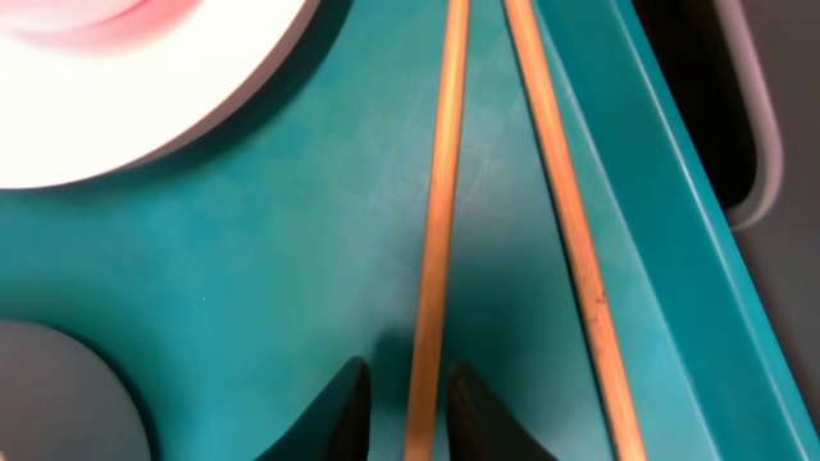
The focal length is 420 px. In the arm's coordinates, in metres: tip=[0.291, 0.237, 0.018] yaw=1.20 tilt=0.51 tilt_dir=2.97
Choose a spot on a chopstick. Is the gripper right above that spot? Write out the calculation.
Chopstick: pixel (602, 338)
Spot straight below the gripper: (414, 359)
Offset right in the picture ~ 0.051 m
Offset up in the picture ~ 0.007 m
Picture right, in the arm's axes = (cos(yaw), sin(yaw)) = (cos(1.20), sin(1.20)) = (0.362, 0.932)
Picture up, in the arm's axes = (-sin(yaw), cos(yaw)) = (-0.932, 0.362)
Move = offset right * picture right + offset up * picture up = 0.051 * (0.362, 0.932) + 0.007 * (-0.932, 0.362) = (0.012, 0.050) m
Goal = tip + move = (0.291, 0.237) + (0.012, 0.050) = (0.303, 0.287) m
Length of the move = sqrt(0.012**2 + 0.050**2) = 0.051 m
Lined up (within 0.02 m)? 0.051 >= 0.02, so no
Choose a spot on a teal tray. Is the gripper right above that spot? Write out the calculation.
Teal tray: pixel (221, 261)
Spot straight below the gripper: (414, 359)
Offset right in the picture ~ -0.060 m
Offset up in the picture ~ 0.027 m
Picture right, in the arm's axes = (cos(yaw), sin(yaw)) = (cos(1.20), sin(1.20)) = (0.362, 0.932)
Picture up, in the arm's axes = (-sin(yaw), cos(yaw)) = (-0.932, 0.362)
Move = offset right * picture right + offset up * picture up = -0.060 * (0.362, 0.932) + 0.027 * (-0.932, 0.362) = (-0.047, -0.046) m
Goal = tip + move = (0.291, 0.237) + (-0.047, -0.046) = (0.244, 0.191) m
Length of the move = sqrt((-0.047)**2 + (-0.046)**2) = 0.066 m
Lined up (within 0.02 m)? 0.066 >= 0.02, so no
